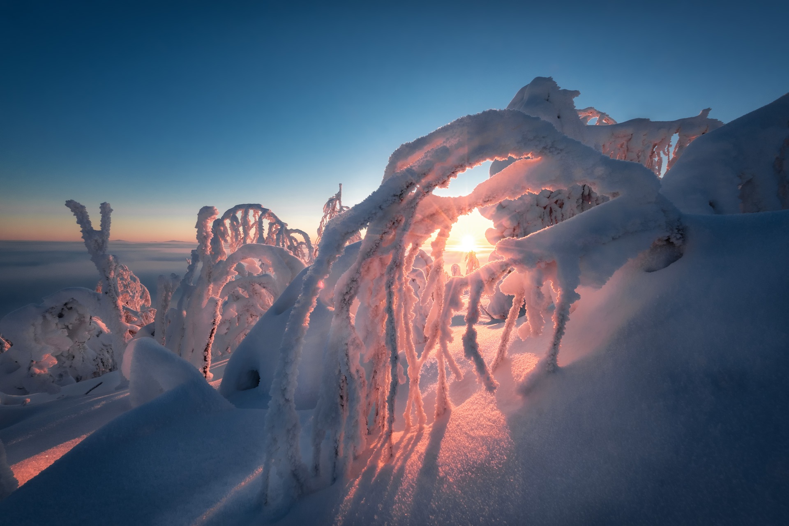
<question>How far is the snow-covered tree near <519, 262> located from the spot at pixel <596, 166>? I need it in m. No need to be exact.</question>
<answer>Approximately 0.5 m.</answer>
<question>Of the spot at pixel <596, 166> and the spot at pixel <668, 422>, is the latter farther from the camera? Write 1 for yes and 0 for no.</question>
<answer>0</answer>
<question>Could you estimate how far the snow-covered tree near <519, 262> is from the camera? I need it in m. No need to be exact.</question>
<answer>Around 1.5 m.</answer>
